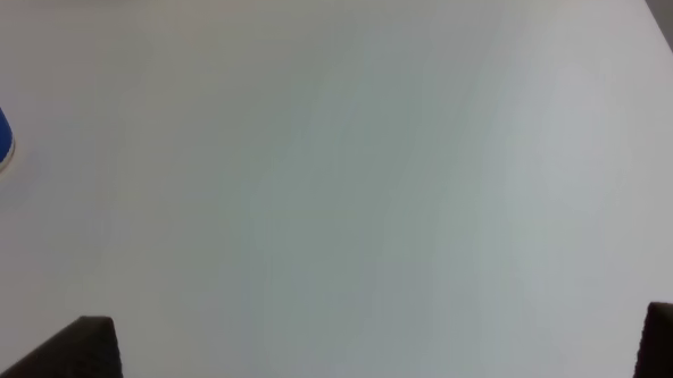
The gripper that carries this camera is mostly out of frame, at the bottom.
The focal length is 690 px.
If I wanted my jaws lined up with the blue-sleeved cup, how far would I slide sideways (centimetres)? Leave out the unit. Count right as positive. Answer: -19.8
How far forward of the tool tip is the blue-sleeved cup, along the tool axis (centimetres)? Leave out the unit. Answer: 28.8
